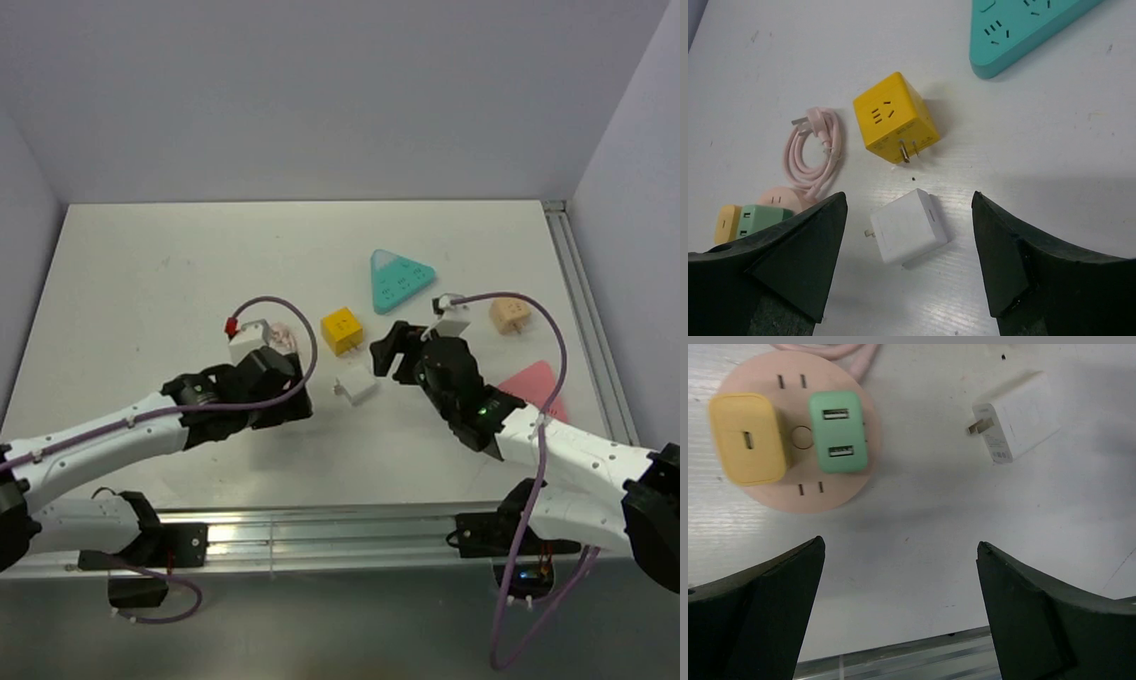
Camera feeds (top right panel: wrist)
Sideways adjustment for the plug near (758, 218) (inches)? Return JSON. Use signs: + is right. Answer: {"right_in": -6.2}
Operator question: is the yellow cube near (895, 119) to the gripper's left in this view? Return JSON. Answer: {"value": true}
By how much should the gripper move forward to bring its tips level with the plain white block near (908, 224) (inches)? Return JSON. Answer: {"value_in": 1.4}
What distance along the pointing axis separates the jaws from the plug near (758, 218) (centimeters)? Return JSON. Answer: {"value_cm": 5.4}
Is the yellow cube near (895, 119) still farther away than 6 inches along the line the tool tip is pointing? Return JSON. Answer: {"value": false}
